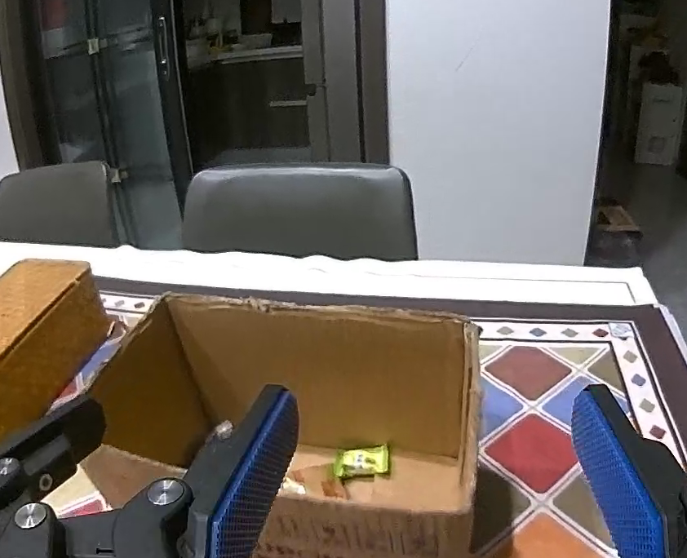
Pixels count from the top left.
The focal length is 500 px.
Next: pixel x=250, y=250 or pixel x=445, y=331, which is closer to the camera? Reply in plain English.
=> I'd say pixel x=445, y=331.
Give the depth of pixel x=385, y=104 relative to the camera. No need to be exact. Reply in plain English.
=> Pixel x=385, y=104 sits about 1.32m away.
depth of pixel x=135, y=19 relative to pixel x=674, y=422, how much more
No need to be exact. Reply in plain English.
=> The gap is 1.10m.
Distance of pixel x=146, y=294 from the lens? No need to be exact. Reply in plain English.
=> I'd say 0.67m.
how far away is pixel x=580, y=168 from the camera in this shot
No need to be exact. Reply in plain English.
=> Pixel x=580, y=168 sits about 1.27m away.
